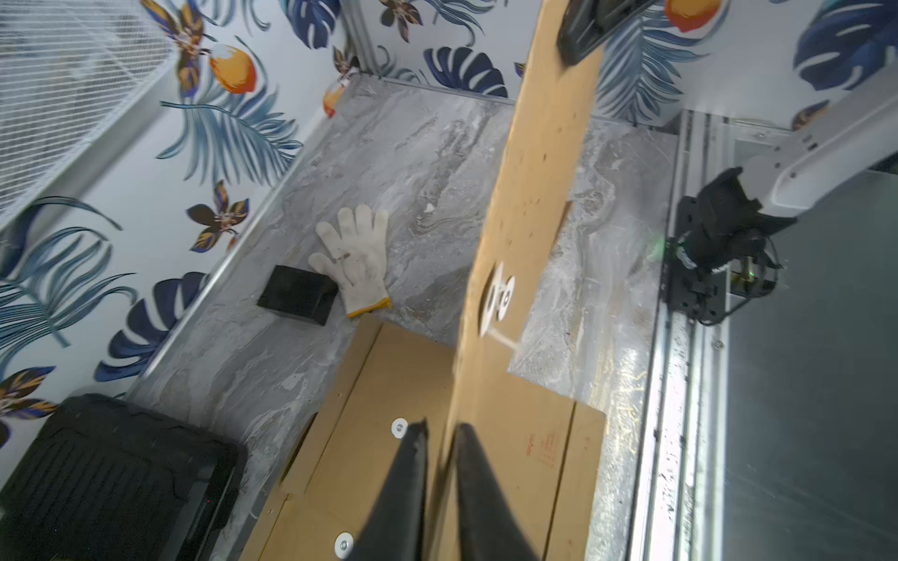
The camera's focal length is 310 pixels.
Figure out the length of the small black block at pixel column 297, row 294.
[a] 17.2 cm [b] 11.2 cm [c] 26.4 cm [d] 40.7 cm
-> [b]
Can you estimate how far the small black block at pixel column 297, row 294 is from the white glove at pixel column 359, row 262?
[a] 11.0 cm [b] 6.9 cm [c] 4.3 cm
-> [a]
